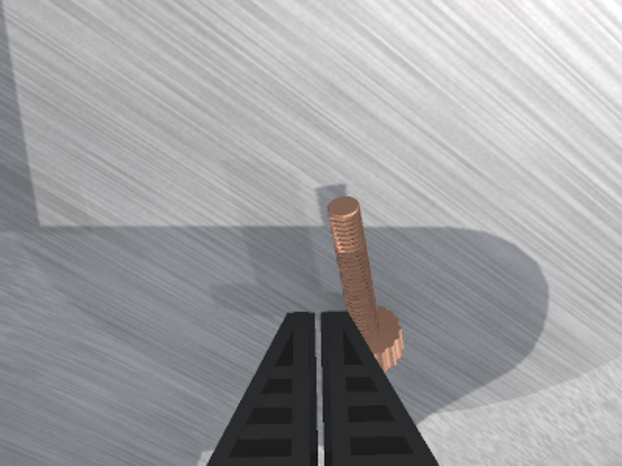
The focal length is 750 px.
Using depth, how far is the bolt seen at (360, 282) from the plate seen at (273, 58)? [m] Tell me briefly. -> I get 0.045 metres.
Could you estimate how far the spot at pixel (496, 370) is from the camera? [m] Tell me briefly. -> About 0.170 metres from the camera.
I'm wondering how far the spot at pixel (243, 27) is from the spot at pixel (547, 49). [m] Tell me briefly. -> I get 0.048 metres.
In terms of distance to the camera, which is greater: the spot at pixel (144, 326) or the plate seen at (273, 58)? Tell me briefly. -> The spot at pixel (144, 326).
